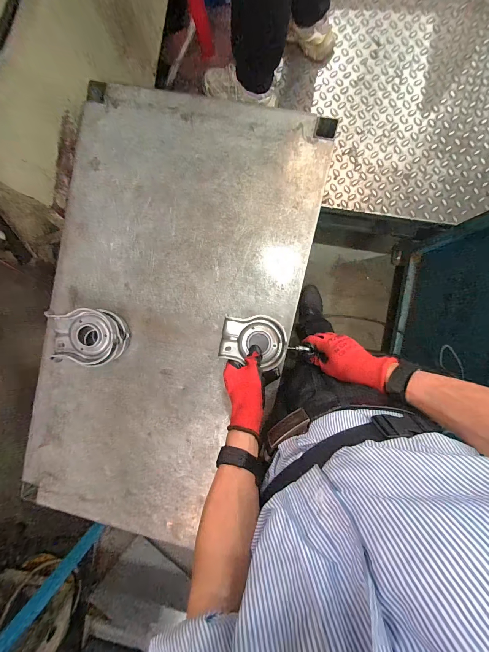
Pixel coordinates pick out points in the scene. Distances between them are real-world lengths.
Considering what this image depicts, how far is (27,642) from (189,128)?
80.13 inches

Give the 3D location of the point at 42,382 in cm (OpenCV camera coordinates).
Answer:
(-43.6, 12.3, 56.8)

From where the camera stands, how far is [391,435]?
31.1 centimetres

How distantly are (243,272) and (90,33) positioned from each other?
24.91 inches

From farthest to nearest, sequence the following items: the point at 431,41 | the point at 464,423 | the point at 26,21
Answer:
the point at 431,41
the point at 26,21
the point at 464,423

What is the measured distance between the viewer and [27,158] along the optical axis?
493mm

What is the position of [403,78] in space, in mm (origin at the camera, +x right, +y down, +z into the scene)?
(530, -827, 876)

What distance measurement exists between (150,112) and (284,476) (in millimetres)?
688

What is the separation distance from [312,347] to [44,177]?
25.14 inches

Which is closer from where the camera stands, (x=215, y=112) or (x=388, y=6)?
(x=215, y=112)

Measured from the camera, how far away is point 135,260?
0.537 metres

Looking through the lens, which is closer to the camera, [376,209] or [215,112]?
[215,112]

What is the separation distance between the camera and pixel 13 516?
1463 mm

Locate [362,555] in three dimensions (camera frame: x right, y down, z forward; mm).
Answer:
(126, 244, 279)

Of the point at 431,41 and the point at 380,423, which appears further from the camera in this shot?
the point at 431,41

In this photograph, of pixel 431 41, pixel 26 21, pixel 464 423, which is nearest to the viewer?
pixel 464 423

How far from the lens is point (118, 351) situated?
0.520m

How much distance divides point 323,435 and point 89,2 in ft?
3.131

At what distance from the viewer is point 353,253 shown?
121.8cm

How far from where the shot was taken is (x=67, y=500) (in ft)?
1.901

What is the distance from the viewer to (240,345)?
50.7 centimetres

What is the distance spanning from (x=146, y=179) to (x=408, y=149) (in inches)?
34.94

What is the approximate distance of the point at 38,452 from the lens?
22.68 inches
